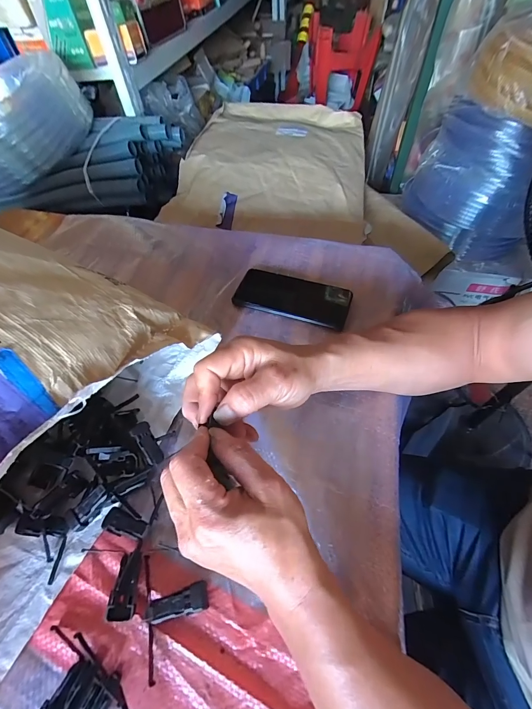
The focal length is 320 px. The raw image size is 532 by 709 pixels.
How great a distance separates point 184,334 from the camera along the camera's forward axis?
36.5 cm

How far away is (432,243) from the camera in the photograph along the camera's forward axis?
0.830m

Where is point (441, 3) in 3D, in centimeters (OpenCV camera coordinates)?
(40.9, -81.7, 74.3)

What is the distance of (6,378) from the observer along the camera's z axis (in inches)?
9.38

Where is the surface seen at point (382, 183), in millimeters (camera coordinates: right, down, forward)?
(425, -622, 1161)

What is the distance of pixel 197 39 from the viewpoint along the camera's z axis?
3.689 ft

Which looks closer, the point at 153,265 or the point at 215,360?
the point at 215,360

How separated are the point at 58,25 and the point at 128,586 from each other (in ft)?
3.788

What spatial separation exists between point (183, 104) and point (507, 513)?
1317 millimetres

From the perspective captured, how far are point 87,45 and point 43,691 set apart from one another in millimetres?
1167

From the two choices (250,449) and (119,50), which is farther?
(119,50)

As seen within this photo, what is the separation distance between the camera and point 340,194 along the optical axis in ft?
2.760

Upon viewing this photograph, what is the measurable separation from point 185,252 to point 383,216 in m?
0.612

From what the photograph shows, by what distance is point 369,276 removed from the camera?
0.486 metres

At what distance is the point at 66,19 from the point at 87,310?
2.977ft

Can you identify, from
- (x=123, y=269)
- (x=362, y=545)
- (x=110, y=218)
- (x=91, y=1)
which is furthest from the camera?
(x=91, y=1)

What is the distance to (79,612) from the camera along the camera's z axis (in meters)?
0.266

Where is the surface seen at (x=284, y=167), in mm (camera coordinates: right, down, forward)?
(49, -485, 827)

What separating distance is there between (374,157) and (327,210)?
40.7 cm

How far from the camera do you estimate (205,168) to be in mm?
783

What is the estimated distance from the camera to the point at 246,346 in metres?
0.268

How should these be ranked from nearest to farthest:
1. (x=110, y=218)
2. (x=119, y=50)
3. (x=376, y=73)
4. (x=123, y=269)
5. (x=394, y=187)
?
(x=123, y=269), (x=110, y=218), (x=119, y=50), (x=394, y=187), (x=376, y=73)

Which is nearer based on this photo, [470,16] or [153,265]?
[153,265]
